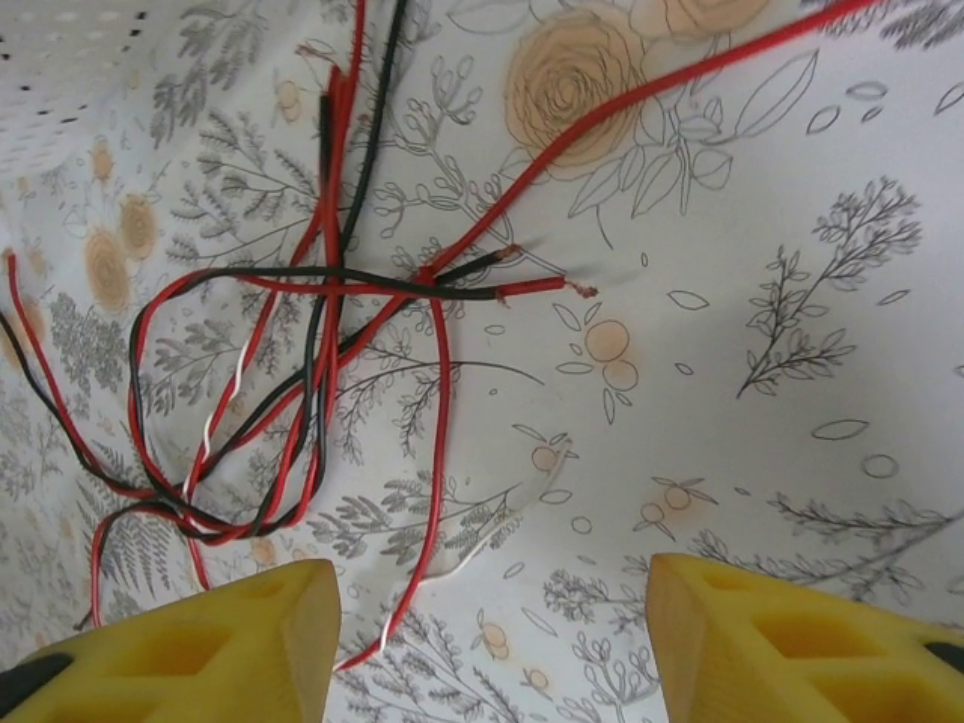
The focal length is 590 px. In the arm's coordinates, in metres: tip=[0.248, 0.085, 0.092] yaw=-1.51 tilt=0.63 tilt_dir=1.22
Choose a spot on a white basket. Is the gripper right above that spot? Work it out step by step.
White basket: pixel (68, 51)
Spot straight below the gripper: (654, 441)
Error right in the picture ≈ -0.203 m
Error up in the picture ≈ 0.124 m
Picture right, in the arm's axes = (cos(yaw), sin(yaw)) = (cos(-1.51), sin(-1.51)) = (0.061, -0.998)
Picture up, in the arm's axes = (-sin(yaw), cos(yaw)) = (0.998, 0.061)
Move = error right × picture right + error up × picture up = -0.203 × (0.061, -0.998) + 0.124 × (0.998, 0.061) = (0.111, 0.210) m
New position = tip + move = (0.248, 0.085) + (0.111, 0.210) = (0.359, 0.295) m
Length of the move = √(0.111² + 0.210²) = 0.238 m
Lined up (within 0.02 m)? 0.238 ≥ 0.02, so no
